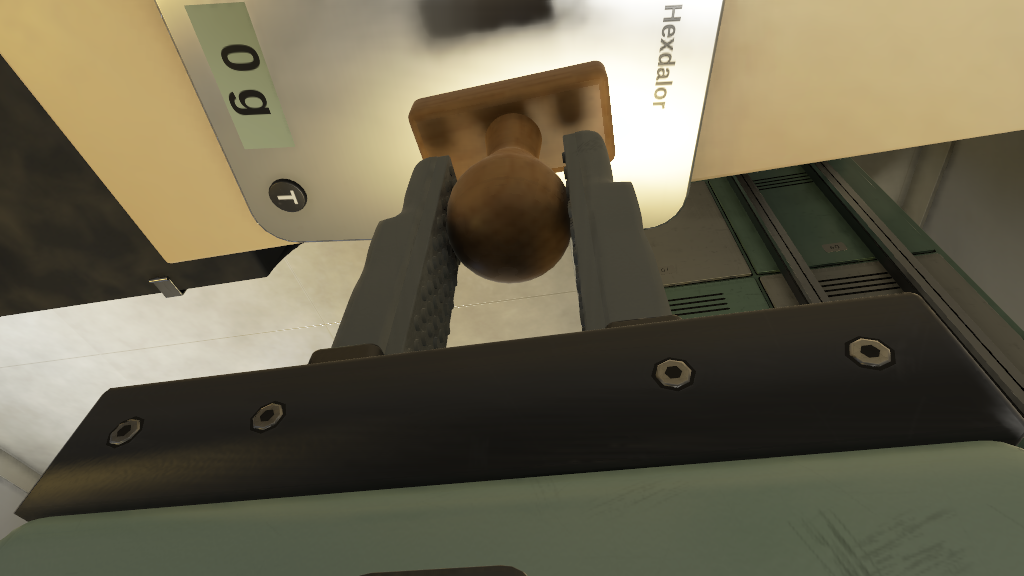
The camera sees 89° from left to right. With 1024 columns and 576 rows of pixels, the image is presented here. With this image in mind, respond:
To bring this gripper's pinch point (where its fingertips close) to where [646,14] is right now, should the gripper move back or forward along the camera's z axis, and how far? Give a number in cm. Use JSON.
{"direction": "forward", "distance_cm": 5.3}

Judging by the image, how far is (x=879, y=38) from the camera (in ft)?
0.73

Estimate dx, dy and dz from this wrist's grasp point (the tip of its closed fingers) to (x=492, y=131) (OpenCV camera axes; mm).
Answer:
(-6, -15, 7)

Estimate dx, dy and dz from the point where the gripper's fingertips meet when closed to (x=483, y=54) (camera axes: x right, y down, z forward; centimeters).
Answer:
(-1.2, -6.3, 6.4)

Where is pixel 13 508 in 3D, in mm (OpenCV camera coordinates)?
(-2053, 908, 2160)

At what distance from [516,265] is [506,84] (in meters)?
0.07

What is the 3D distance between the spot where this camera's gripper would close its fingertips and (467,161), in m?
0.03

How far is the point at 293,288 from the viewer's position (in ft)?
5.03

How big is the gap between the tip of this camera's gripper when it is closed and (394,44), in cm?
10.2

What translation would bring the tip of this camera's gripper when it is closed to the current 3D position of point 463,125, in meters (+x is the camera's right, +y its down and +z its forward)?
(-0.015, -0.018, 0.012)

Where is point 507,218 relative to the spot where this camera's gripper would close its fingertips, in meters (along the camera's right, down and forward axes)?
(-0.001, 0.016, -0.033)

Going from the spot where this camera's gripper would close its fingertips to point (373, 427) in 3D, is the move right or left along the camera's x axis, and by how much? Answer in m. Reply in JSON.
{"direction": "left", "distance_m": 0.016}

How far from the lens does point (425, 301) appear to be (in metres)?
0.11

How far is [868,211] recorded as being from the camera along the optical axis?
0.84 meters

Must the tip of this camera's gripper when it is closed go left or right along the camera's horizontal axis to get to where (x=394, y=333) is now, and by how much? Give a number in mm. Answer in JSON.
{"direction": "left", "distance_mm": 21}

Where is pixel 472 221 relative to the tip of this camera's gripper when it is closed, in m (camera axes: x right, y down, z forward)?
(-0.009, 0.017, -0.031)

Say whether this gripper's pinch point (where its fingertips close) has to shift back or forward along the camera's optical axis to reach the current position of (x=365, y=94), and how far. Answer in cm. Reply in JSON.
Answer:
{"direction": "forward", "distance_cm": 7.5}

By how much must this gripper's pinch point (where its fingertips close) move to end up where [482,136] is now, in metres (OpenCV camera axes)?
(-0.009, -0.015, 0.015)
